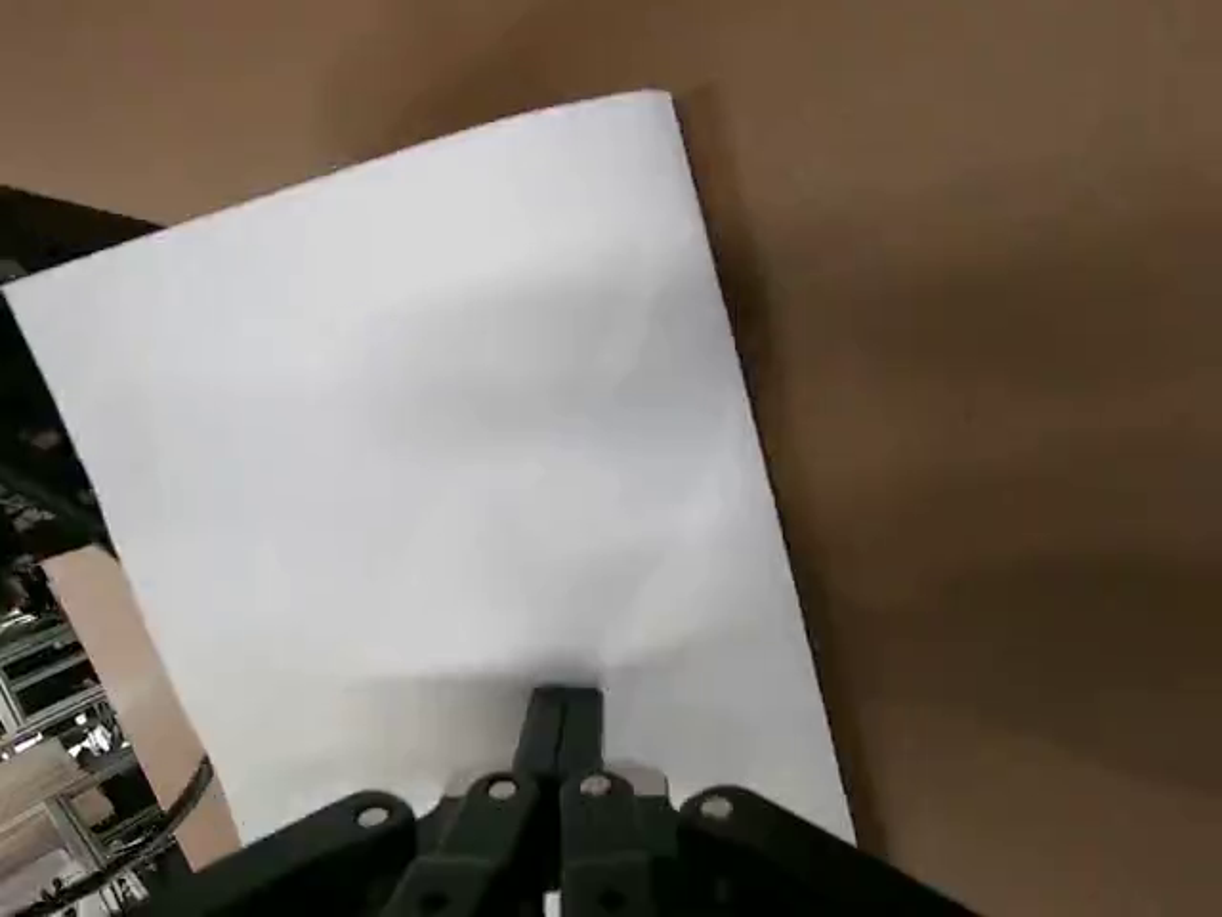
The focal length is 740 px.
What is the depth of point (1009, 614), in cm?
13.9
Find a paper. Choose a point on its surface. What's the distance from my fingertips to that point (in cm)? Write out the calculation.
Where the fingertips would meet: at (573, 721), depth ≈ 15.6 cm
Paper: at (409, 415), depth ≈ 13.9 cm
Forward = object depth - fingertip depth = 13.9 - 15.6 = -1.7 cm
Right of the fingertips ≈ -3.0 cm
Down from the fingertips ≈ -6.3 cm
Distance = √(forward² + right² + down²) = √((-1.7)² + (-3.0)² + (-6.3)²) = 7.2 cm
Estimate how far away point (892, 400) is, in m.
0.140
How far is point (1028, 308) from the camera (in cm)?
12.0
